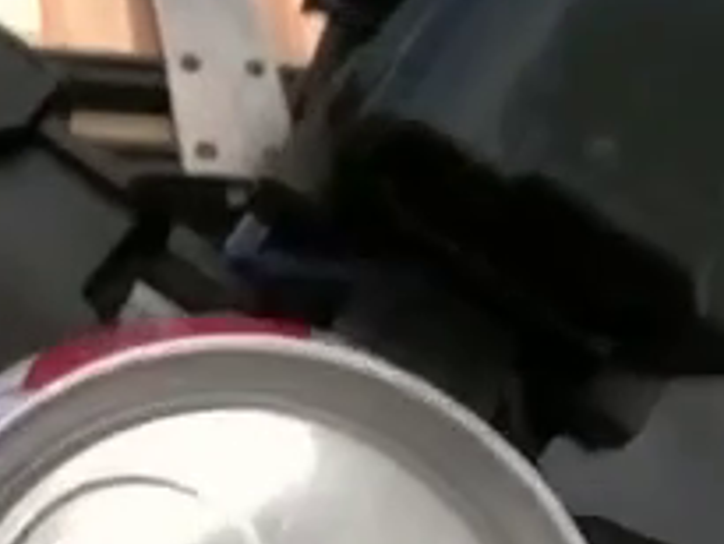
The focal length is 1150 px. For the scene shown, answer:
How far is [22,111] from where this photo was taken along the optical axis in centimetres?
14.4

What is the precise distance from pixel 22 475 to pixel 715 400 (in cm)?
45.9

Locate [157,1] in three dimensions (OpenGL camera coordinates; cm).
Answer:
(-9.6, 12.5, -53.3)

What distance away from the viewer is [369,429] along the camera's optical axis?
0.295 ft

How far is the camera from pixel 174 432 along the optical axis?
0.282ft

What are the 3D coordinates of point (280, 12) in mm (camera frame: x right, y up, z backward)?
(-43, 126, -577)

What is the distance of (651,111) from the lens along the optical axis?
0.114 m

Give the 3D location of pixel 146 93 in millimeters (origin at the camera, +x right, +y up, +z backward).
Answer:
(-95, 78, -500)

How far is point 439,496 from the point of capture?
9.0 cm

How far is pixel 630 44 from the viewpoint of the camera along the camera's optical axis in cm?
11.4

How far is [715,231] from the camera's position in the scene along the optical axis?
0.371ft

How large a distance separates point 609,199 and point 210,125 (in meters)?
0.392

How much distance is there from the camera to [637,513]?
0.459 meters

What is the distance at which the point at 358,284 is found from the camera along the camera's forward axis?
0.520 ft
